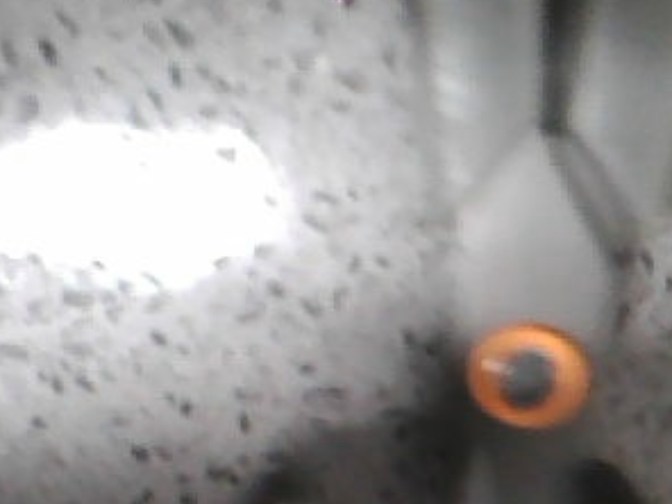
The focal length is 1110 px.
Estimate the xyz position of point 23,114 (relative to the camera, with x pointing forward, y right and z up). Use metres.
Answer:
(0.119, -0.032, 0.014)

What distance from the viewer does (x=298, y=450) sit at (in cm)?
12.6

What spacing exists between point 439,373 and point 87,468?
0.133ft

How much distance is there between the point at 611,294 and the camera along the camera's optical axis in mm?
113

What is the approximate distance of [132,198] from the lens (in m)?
0.120

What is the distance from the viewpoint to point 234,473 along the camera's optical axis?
126mm

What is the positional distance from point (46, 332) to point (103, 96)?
26 mm

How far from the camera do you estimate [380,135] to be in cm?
11.8

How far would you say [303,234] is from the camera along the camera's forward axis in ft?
0.396

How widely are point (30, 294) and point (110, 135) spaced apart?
19 mm

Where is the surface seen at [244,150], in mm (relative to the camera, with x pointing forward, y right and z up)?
(119, -10, 11)

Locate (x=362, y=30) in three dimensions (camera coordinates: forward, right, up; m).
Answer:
(0.116, 0.003, 0.023)

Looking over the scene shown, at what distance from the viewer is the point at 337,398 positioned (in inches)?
4.89

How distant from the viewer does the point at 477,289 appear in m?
0.114

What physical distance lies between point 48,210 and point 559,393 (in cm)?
5.7

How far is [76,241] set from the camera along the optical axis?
122 mm

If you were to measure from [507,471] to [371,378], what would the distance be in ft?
0.060

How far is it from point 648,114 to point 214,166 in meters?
0.045
